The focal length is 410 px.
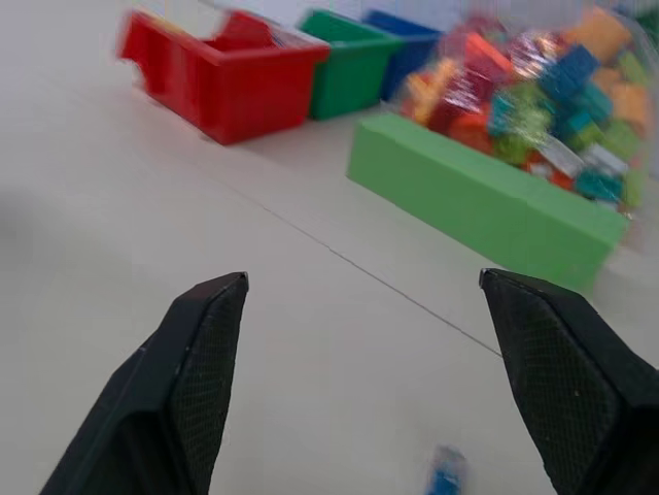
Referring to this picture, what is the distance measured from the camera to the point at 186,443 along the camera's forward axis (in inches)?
2.44

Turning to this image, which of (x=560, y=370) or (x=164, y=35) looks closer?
(x=560, y=370)

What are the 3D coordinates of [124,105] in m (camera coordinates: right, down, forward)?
(-0.196, -0.138, 0.393)

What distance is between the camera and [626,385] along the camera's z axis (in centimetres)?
5.8

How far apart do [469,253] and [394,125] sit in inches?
4.85

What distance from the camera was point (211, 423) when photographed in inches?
2.83

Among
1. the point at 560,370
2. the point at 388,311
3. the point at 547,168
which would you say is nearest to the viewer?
the point at 560,370

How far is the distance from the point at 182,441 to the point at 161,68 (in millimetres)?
395

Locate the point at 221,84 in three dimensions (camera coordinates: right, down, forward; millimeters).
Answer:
(-83, -132, 327)

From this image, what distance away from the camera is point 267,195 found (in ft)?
1.035

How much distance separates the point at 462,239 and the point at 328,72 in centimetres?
22.2

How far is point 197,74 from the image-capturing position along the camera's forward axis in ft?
1.090

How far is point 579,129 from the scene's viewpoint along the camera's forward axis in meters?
0.340

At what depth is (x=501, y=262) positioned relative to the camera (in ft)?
0.978

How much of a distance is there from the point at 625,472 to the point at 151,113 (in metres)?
0.423

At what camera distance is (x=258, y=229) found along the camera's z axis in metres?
0.279

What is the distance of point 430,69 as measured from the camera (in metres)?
0.409

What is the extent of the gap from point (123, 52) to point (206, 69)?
0.433ft

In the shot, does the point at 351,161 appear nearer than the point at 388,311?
No

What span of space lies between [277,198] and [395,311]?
5.21 inches

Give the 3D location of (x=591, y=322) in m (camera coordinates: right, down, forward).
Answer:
(0.046, 0.013, 0.070)

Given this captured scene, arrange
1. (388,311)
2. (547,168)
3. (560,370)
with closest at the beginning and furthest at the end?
(560,370), (388,311), (547,168)
